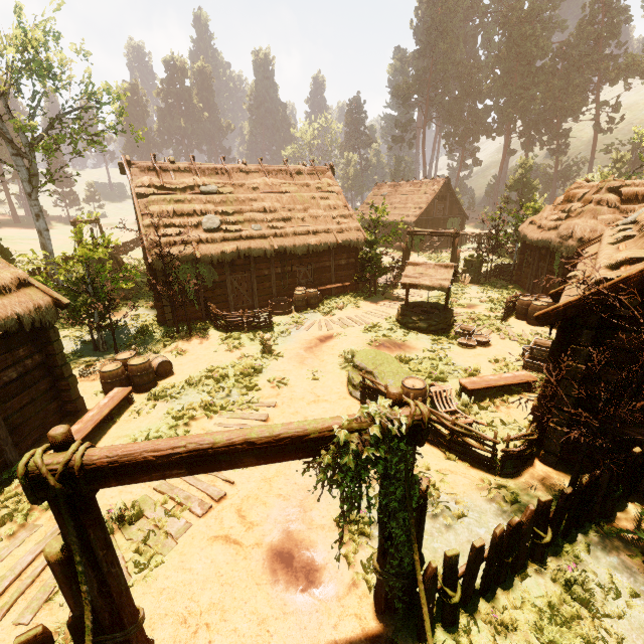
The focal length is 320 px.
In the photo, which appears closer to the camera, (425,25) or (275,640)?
(275,640)

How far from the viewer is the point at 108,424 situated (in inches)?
351

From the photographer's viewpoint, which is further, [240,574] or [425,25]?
[425,25]

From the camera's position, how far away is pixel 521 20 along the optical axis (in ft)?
150

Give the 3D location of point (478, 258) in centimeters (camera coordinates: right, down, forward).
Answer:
(1085, -443, 2233)

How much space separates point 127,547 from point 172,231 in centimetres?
1332

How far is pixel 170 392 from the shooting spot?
10305mm

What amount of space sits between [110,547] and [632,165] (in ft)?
227

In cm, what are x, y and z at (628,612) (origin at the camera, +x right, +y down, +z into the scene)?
(449, 425, 471)

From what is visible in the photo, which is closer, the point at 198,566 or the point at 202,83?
the point at 198,566

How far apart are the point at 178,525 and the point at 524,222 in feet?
78.1

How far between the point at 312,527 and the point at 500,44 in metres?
78.1

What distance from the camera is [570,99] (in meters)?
45.6

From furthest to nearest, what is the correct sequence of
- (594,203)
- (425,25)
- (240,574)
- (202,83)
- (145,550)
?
(202,83) → (425,25) → (594,203) → (145,550) → (240,574)

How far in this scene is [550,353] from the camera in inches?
270

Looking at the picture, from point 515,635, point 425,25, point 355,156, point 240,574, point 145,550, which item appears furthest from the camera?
point 355,156

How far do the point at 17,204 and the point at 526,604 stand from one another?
371ft

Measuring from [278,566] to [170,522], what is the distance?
2316 millimetres

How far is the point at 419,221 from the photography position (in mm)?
36500

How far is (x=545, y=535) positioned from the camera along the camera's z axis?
5086 millimetres

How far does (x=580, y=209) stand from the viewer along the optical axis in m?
16.4

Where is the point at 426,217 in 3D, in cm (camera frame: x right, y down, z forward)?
(1185, -1185, 3662)

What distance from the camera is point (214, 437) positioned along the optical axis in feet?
10.2
